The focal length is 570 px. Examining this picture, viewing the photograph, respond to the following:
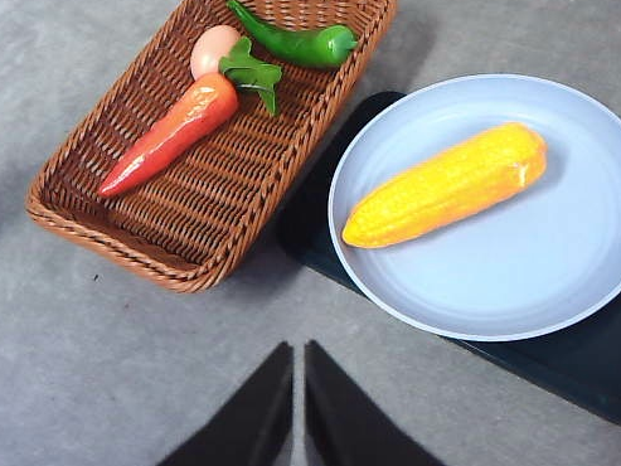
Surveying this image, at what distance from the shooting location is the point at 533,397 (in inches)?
12.98

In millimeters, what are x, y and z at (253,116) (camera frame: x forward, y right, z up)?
(480, -48, 99)

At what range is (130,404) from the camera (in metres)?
0.39

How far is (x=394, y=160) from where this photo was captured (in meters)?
0.42

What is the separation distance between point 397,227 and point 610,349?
0.14 metres

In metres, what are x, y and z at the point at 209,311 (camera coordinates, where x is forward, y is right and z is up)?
(0.409, -0.073, -0.057)

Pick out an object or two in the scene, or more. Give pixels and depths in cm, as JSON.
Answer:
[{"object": "corn", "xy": [445, 185], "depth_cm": 35.6}, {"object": "table", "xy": [34, 338], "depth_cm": 43.7}, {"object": "green pepper", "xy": [299, 40], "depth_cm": 46.0}, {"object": "plate", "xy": [562, 286], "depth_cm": 34.6}, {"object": "egg", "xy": [213, 47], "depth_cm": 47.8}, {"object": "basket", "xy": [136, 229], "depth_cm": 45.1}]

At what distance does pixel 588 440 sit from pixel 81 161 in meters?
0.40

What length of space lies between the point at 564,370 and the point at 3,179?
50.5 centimetres

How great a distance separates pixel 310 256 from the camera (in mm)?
405

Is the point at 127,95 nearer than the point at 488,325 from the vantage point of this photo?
No

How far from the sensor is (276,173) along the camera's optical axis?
0.38 m

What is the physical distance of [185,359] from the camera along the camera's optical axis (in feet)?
1.29

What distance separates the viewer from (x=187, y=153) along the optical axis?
47.8 cm

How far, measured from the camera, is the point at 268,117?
0.48 meters

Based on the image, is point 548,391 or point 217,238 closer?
point 548,391

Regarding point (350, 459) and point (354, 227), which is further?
point (354, 227)

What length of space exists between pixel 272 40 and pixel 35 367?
323 mm
